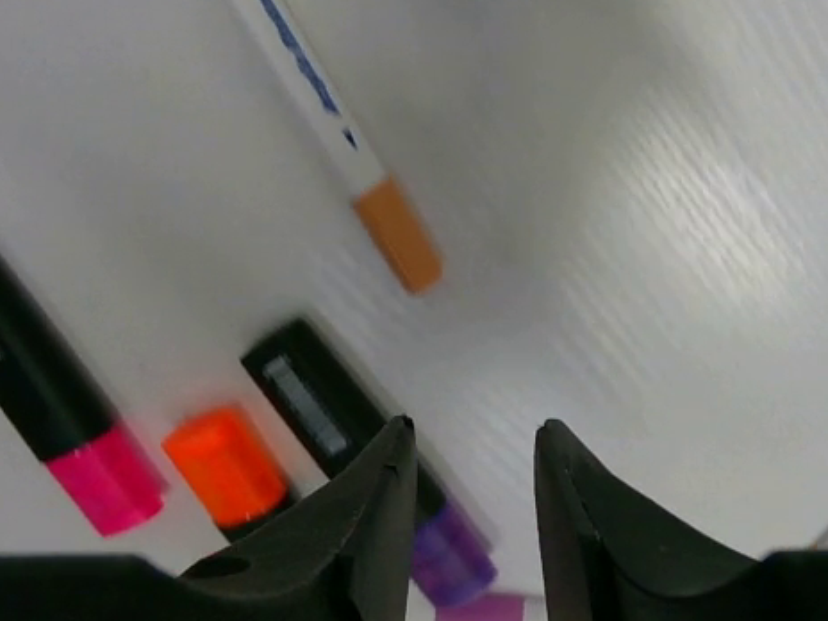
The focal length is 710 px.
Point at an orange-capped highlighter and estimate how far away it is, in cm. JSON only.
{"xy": [218, 452], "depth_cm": 21.3}
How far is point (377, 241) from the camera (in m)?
0.190
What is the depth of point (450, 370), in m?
0.209
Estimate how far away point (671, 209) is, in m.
0.184
